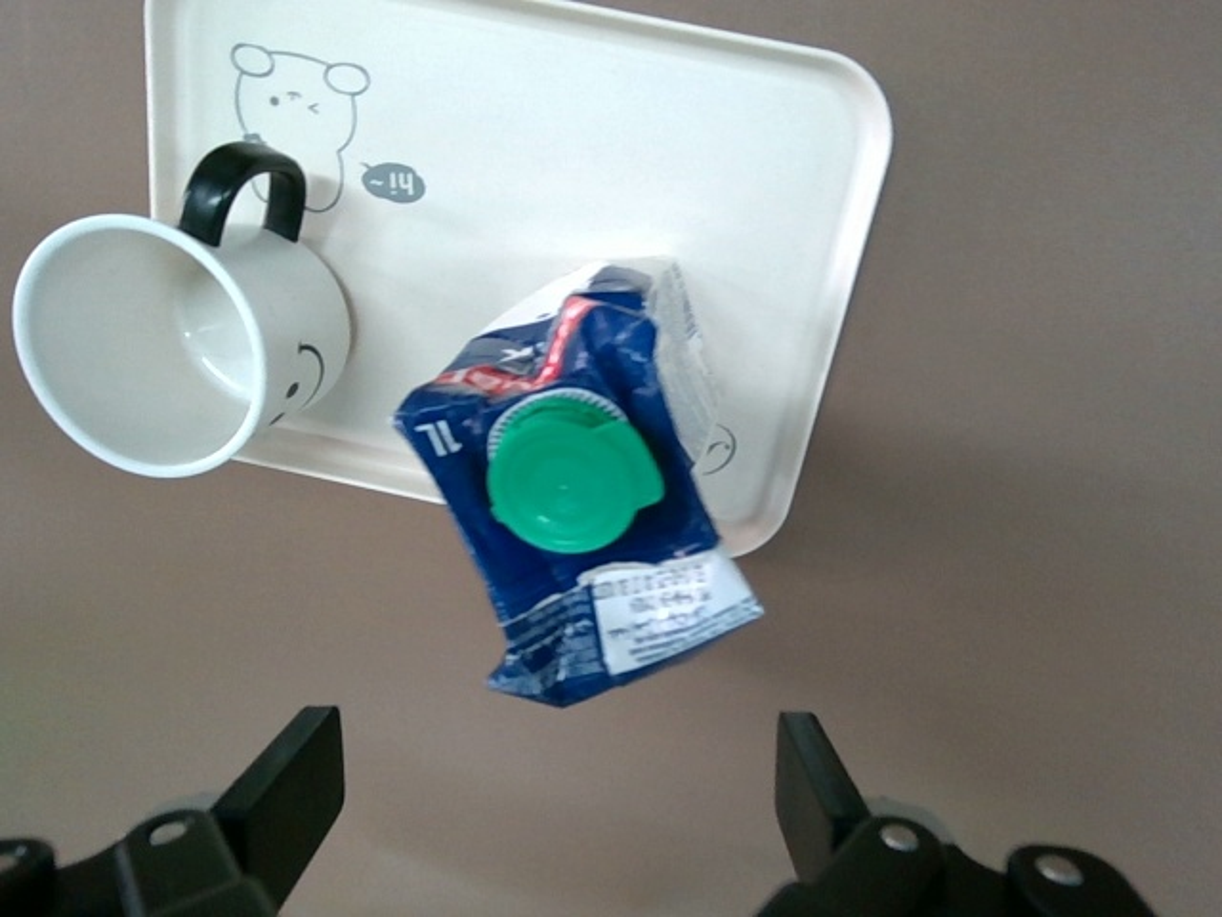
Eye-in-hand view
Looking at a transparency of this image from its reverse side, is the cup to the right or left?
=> Right
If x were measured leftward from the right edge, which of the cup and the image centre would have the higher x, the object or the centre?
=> The object
